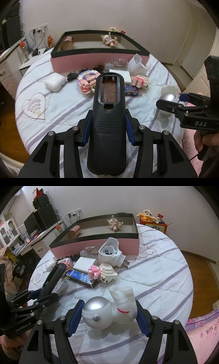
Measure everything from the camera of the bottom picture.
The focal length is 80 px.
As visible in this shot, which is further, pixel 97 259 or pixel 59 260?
pixel 59 260

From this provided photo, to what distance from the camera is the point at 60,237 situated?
10.27 inches

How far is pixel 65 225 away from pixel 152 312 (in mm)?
1495

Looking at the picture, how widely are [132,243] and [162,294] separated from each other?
0.128 meters

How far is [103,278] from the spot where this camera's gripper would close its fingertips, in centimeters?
4.5

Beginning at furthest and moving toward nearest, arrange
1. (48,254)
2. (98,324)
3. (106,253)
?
(48,254) > (106,253) > (98,324)

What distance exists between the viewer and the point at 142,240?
0.760 ft

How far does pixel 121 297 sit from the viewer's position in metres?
0.086

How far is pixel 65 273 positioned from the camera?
0.626 feet

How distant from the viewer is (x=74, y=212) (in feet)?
2.787

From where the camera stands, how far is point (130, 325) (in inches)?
4.44

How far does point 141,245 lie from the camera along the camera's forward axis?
0.217 meters

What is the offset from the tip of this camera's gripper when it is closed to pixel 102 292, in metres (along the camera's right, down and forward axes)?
(-0.010, -0.012, 0.026)

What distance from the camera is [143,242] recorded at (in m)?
0.226

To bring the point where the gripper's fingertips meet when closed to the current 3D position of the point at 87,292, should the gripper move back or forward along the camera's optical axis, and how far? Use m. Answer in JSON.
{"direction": "forward", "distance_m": 0.033}

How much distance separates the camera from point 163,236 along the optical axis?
0.233m

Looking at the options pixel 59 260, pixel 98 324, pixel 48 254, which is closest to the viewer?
pixel 98 324

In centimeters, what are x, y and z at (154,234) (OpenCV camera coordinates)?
(17.2, -16.8, 24.5)

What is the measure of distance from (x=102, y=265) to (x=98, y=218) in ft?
1.019

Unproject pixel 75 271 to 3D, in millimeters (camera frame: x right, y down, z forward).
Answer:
(-75, -19, 185)

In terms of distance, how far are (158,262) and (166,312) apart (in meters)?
0.116

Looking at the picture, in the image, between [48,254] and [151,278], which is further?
[48,254]

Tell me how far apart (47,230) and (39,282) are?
3.258ft

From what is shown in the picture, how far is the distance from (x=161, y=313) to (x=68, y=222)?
4.818 ft

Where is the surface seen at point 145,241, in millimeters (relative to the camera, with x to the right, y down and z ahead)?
(118, -120, 227)

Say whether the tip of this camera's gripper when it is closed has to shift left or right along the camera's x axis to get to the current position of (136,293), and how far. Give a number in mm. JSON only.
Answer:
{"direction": "right", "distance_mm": 50}

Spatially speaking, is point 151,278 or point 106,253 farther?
point 106,253
